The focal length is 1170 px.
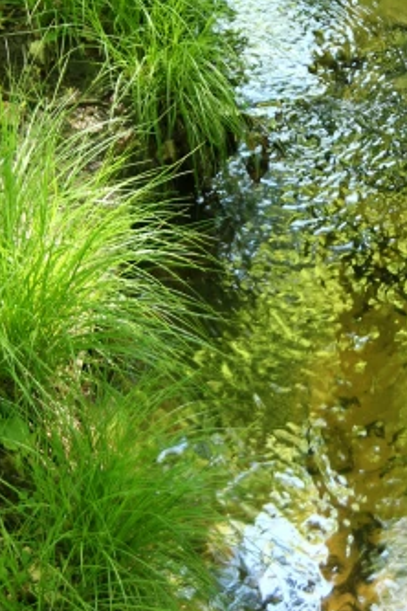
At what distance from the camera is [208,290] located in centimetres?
355

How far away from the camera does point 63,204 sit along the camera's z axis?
3.05 m

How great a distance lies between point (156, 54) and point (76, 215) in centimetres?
89

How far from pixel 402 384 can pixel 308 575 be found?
61 cm

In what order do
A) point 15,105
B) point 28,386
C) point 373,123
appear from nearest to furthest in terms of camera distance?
point 28,386
point 15,105
point 373,123

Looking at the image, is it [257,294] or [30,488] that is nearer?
[30,488]

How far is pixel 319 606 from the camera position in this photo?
288 cm

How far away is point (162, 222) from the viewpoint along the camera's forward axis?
3.26m

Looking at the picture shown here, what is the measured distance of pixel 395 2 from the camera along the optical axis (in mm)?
4354

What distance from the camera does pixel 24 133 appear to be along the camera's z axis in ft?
11.5

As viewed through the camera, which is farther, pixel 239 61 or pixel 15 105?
pixel 239 61

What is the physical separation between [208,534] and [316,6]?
2273 millimetres

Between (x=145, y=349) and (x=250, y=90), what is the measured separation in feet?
4.62

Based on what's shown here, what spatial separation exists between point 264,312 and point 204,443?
0.52 meters

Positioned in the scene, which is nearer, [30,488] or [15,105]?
[30,488]

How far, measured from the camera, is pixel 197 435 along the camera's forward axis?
3.11 metres

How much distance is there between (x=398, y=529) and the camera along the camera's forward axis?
2975 millimetres

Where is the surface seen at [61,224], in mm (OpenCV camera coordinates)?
(-354, -203, 2945)

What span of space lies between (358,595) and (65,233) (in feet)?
3.73

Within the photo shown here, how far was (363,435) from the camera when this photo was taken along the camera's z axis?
317 centimetres

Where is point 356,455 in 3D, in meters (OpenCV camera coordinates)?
(0.41, 0.40, 3.13)

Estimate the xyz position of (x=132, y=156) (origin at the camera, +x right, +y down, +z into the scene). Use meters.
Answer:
(-0.22, -0.46, 3.63)

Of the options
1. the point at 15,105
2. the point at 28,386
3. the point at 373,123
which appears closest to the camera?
the point at 28,386
